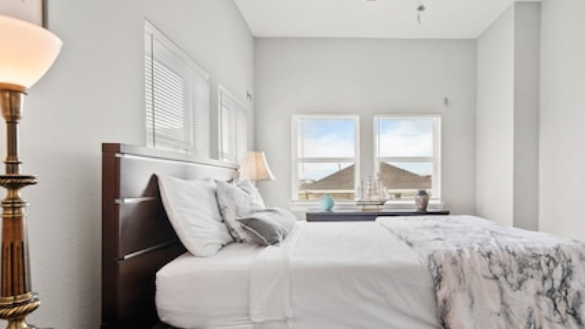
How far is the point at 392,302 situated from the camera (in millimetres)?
1305

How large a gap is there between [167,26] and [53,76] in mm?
1105

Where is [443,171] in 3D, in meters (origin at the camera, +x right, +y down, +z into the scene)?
(2.06, 0.10, 4.37)

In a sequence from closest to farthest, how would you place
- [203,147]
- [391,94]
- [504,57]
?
[203,147] → [504,57] → [391,94]

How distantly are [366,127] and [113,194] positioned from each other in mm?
3564

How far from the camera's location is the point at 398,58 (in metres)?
4.49

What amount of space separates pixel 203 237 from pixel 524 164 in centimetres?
343

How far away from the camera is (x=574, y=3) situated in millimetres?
2949

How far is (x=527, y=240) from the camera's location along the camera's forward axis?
59.4 inches

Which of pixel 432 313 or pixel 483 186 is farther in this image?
pixel 483 186

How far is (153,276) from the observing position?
5.45ft

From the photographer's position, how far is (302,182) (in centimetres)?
463

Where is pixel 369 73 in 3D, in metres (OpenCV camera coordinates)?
(1.05, -1.19, 4.53)

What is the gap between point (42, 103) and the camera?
1.36 metres

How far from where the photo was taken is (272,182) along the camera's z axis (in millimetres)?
4595

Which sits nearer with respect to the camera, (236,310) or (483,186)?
(236,310)

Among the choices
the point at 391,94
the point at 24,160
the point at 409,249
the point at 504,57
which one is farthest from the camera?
the point at 391,94

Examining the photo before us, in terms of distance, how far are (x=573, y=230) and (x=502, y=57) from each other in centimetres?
208

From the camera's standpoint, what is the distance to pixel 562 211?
296 centimetres

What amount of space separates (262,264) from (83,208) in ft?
2.46

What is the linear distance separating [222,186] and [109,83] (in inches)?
28.7

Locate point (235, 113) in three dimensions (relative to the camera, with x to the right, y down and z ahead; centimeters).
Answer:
(-56, -52, 380)

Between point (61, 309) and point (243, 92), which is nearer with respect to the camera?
point (61, 309)
